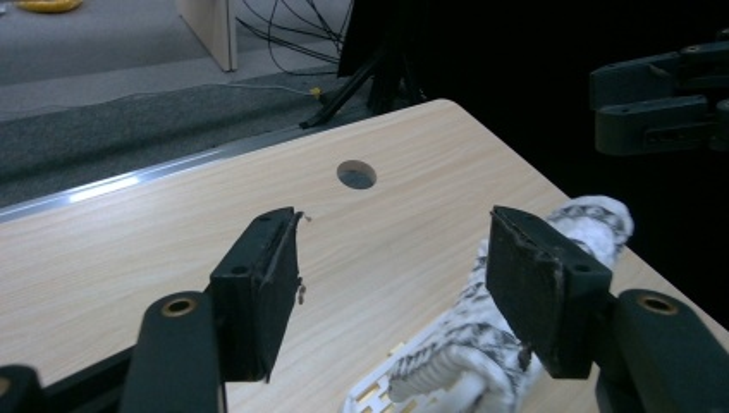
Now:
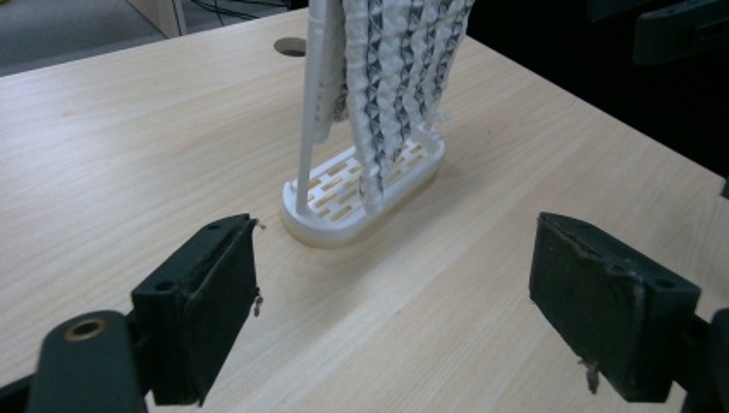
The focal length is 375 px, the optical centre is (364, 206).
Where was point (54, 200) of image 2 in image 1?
hidden
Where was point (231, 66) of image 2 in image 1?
[293, 199]
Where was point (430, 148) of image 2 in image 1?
hidden
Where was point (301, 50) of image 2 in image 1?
[362, 171]
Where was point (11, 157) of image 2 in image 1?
[73, 320]
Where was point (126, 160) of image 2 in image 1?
hidden
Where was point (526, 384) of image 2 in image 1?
out of view
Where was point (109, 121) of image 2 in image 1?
[170, 272]
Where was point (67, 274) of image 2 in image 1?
out of view
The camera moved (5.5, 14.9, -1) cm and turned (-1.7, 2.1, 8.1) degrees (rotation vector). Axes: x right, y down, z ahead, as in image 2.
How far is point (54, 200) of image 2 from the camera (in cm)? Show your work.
Same point in image 1: hidden, so can't triangulate
Depth by eye: about 27.0 cm
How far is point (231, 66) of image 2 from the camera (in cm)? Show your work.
Same point in image 1: (293, 199)
Lens distortion: small
Without the rotation = (293, 199) rotated by (1.7, -2.1, -8.1) degrees = (278, 199)
Shift in y = 199 - 66 = 133 px
Pixels from centre = 199 - 206 = -7 px
Depth = (focal length * move down - pixels from centre * move ahead) / shift = (375 * 14.9 - (-7) * (-1)) / 133 = (5587.5 - 7) / 133 = 5580.5 / 133 = 42.0 cm
